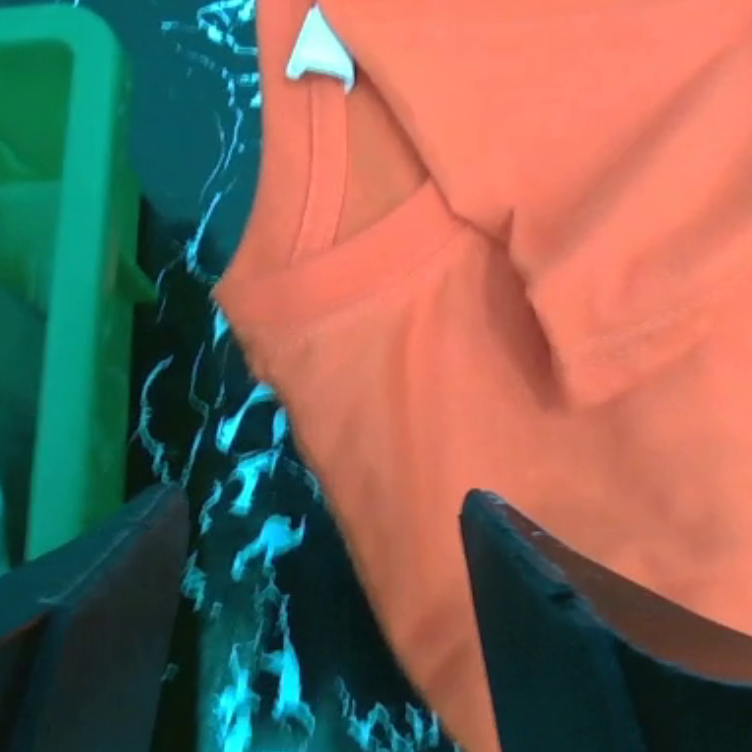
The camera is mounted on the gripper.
The side of the image the orange cloth at pixel 609,262 must move toward to reach the green bin at pixel 4,103 is the left.
Toward the green bin at pixel 4,103, the orange cloth at pixel 609,262 must move in the image in this vertical direction: up.
